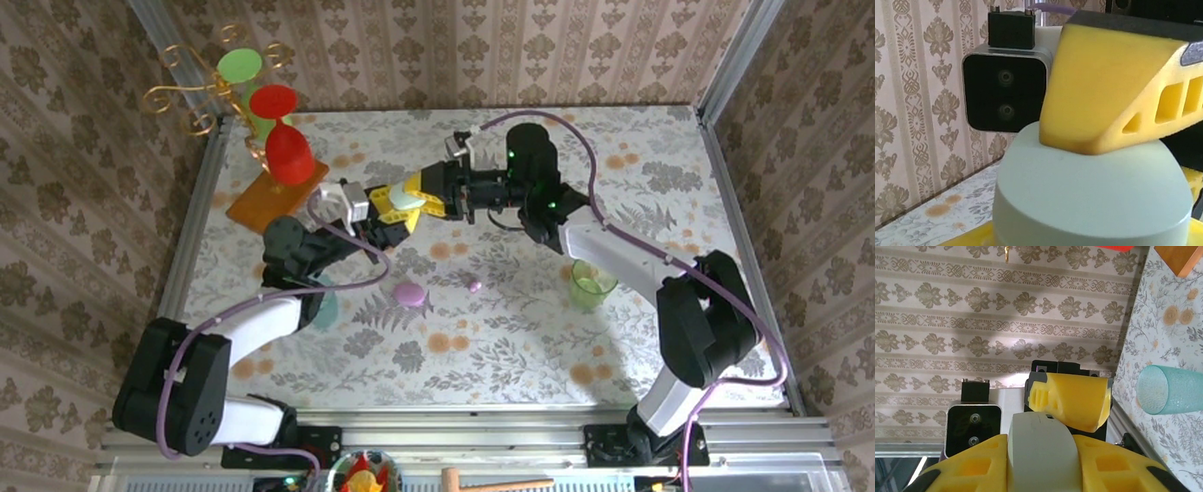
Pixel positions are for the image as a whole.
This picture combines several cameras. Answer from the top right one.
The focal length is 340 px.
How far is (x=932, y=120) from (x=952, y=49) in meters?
0.141

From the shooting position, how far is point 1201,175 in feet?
0.411

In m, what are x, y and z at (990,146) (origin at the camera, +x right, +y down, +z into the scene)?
(-0.111, 0.055, 0.817)

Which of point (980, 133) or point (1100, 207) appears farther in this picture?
point (980, 133)

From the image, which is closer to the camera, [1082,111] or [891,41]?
[1082,111]

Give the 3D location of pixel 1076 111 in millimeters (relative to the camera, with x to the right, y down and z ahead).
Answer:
(8, -3, 74)

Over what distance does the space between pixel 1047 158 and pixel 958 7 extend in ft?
2.178

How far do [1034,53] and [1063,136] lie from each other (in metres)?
0.092

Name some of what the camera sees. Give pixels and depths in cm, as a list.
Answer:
- charging case (1092, 224): 5.6 cm

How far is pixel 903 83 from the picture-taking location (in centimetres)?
60.3

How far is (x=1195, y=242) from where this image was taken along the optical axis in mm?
69

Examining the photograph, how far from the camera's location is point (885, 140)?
1.948 feet

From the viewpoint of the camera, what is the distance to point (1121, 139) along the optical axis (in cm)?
7.3

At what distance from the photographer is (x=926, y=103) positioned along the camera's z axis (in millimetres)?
649

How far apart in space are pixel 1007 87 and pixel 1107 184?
10.3cm

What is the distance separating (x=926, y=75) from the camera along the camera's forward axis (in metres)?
0.639

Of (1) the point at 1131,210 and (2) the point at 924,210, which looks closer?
(1) the point at 1131,210

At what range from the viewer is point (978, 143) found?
2.562 feet
